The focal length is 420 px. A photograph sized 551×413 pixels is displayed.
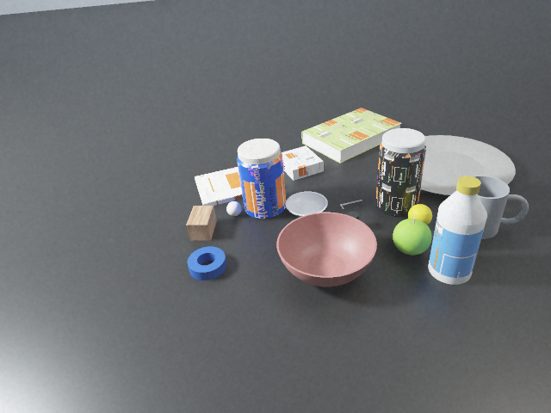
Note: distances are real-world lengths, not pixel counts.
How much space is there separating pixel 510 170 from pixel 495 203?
234mm

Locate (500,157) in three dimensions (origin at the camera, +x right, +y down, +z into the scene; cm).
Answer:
(49.8, -10.8, 92.8)

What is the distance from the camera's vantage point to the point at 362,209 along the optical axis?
84.1cm

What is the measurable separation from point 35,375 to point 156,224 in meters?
0.345

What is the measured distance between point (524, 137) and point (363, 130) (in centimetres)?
39.0

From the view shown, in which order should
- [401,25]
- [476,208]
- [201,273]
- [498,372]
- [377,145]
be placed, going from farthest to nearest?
1. [401,25]
2. [377,145]
3. [201,273]
4. [476,208]
5. [498,372]

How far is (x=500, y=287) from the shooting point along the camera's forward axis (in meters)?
0.650

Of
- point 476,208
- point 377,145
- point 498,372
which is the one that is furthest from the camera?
point 377,145

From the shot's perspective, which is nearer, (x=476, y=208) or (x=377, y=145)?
(x=476, y=208)

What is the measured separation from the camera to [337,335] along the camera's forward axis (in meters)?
0.602

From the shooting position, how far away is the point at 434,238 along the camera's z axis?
654mm

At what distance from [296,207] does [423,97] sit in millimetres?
669

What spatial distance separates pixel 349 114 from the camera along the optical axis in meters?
1.139

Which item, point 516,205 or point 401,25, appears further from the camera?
point 401,25

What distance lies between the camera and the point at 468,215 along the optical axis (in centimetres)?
59.2

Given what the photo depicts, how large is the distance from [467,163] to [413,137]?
0.890 feet

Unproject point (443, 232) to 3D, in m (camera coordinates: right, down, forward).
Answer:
(0.250, 0.039, 0.622)

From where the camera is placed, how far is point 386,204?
802mm

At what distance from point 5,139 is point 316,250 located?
106.7cm

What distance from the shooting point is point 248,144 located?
0.805 metres

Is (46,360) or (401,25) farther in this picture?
(401,25)

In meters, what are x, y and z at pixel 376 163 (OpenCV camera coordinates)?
(0.236, -0.100, 0.980)

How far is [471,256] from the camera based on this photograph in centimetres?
63.2
